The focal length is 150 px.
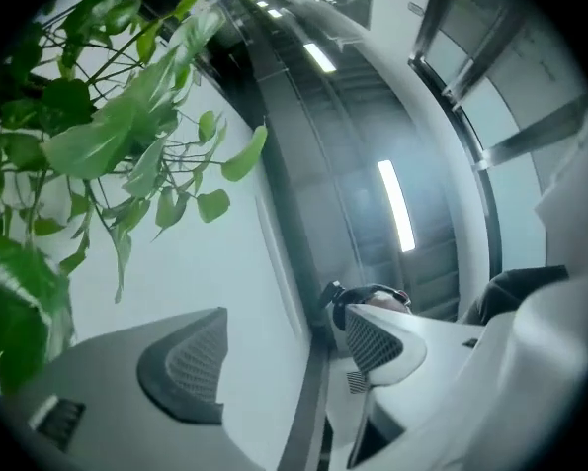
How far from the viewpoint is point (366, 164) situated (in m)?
1.994

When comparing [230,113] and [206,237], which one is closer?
[206,237]

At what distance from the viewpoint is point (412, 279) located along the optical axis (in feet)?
6.240

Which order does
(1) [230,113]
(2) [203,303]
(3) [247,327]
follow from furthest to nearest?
(1) [230,113]
(3) [247,327]
(2) [203,303]

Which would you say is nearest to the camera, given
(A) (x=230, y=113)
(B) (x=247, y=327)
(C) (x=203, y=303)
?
(C) (x=203, y=303)

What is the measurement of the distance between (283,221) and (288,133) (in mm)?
1338

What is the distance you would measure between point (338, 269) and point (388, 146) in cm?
203.8

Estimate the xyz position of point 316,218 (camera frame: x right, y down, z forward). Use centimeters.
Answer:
(30.0, -22.8, 194.3)

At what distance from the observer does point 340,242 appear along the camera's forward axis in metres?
1.879

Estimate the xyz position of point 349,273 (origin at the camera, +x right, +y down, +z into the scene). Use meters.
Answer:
(0.727, 0.499, 1.867)

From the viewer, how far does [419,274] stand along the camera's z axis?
73.87 inches

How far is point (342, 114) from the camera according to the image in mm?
1989

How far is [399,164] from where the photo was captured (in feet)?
6.240

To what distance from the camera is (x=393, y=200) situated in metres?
1.700

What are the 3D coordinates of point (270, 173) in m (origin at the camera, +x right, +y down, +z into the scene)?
(-0.384, -1.015, 2.314)

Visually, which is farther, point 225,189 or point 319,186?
point 319,186

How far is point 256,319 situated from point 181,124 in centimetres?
156.7

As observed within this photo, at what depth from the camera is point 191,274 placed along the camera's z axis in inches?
25.98

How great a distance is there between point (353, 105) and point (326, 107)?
0.461m

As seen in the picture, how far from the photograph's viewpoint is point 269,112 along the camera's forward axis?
79.50 inches

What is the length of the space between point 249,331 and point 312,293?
131.9 cm

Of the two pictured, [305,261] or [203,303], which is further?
[305,261]

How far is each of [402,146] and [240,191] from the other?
8.176 ft
